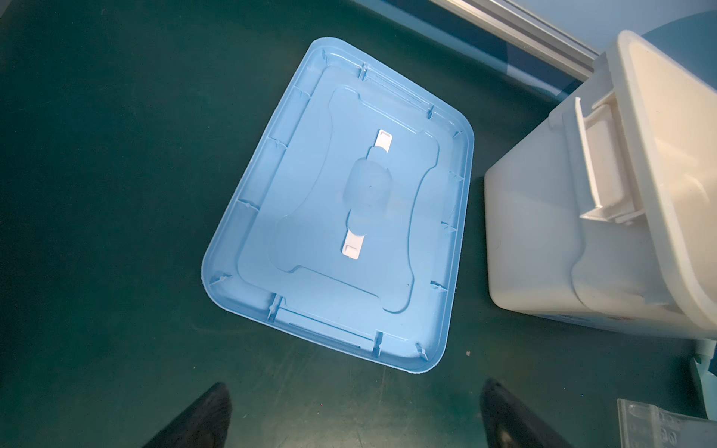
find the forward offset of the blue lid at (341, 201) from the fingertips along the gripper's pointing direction 7.9 in
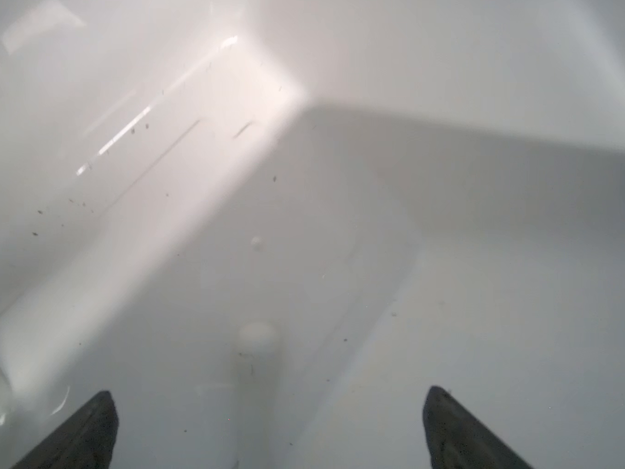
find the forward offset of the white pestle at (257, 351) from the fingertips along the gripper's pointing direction 2.1 in
